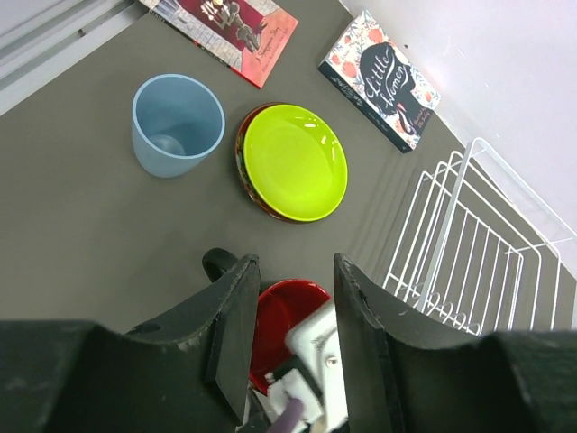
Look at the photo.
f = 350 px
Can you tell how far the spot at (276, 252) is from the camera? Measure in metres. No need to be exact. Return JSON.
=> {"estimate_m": 0.44}
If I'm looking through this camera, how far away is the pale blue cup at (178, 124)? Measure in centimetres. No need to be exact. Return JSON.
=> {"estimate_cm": 38}
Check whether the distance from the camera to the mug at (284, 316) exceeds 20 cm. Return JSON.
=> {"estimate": true}
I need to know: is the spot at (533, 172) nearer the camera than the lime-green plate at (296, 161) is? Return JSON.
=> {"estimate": false}
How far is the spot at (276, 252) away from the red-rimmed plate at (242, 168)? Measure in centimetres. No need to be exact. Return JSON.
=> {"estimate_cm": 11}
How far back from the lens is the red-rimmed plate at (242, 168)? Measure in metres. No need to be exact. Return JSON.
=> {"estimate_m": 0.40}
